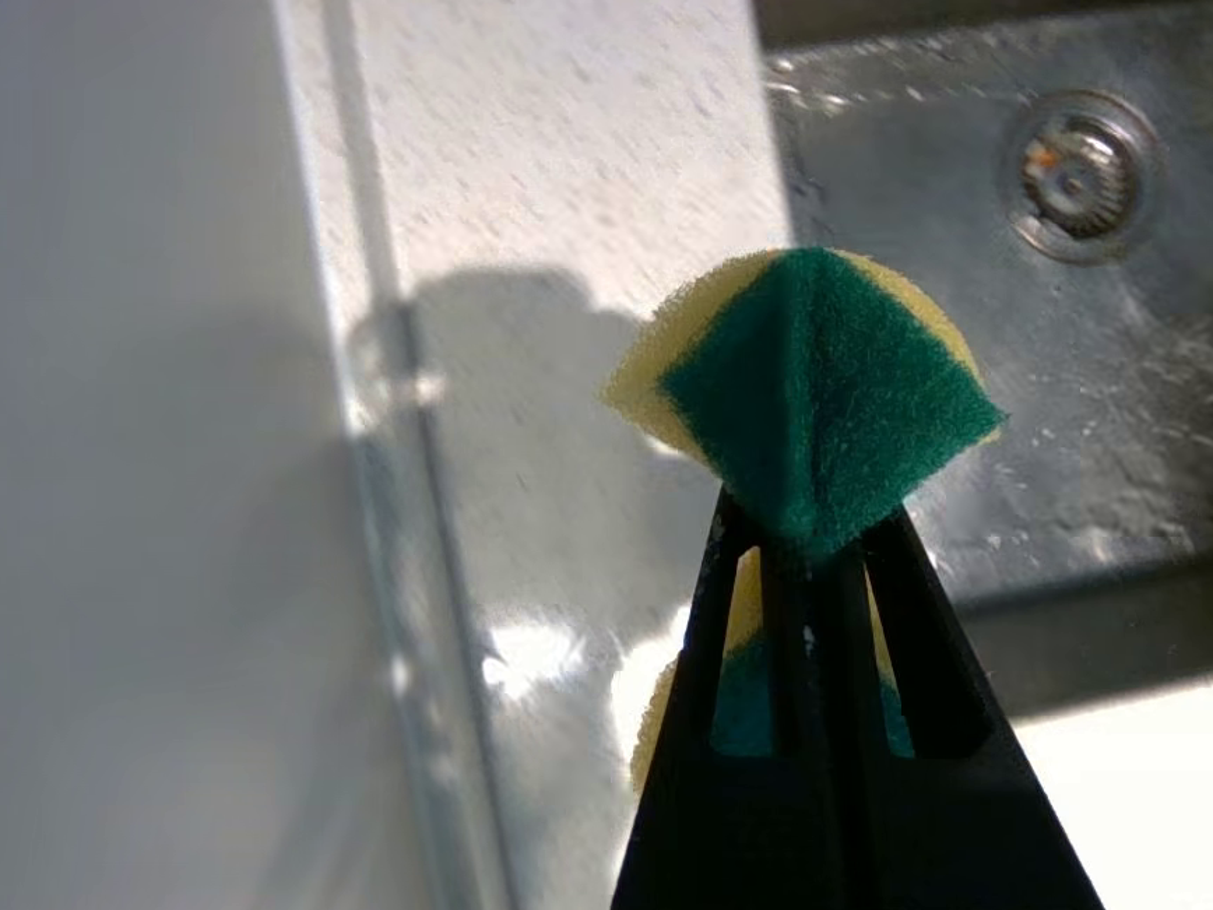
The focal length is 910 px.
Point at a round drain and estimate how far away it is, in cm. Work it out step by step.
Position in the image: (1079, 165)
Opposite edges: (1053, 256), (1108, 97)
Apparent size = sqrt((1108 - 1053)^2 + (256 - 97)^2) = 168 px
Physical size: about 11.9 cm
Depth = focal length * physical size / apparent size = 910 * 11.9 / 168 = 64.5 cm
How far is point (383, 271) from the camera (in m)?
0.333
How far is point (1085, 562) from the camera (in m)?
0.605
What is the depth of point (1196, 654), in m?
0.419
